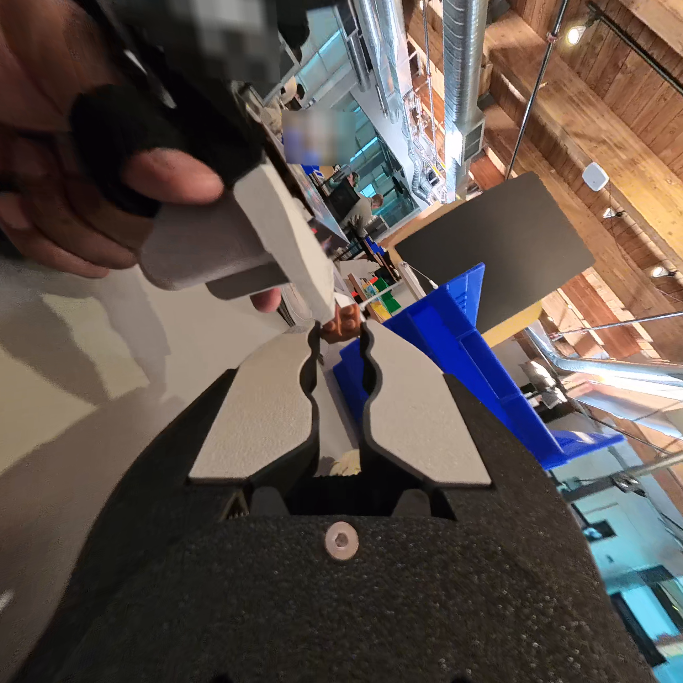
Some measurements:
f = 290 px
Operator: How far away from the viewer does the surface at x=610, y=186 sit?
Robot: 2.81 m.
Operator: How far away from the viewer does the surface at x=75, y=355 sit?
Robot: 0.14 m.
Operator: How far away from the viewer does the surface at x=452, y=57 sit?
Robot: 3.03 m.
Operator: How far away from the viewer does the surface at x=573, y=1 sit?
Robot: 2.52 m.
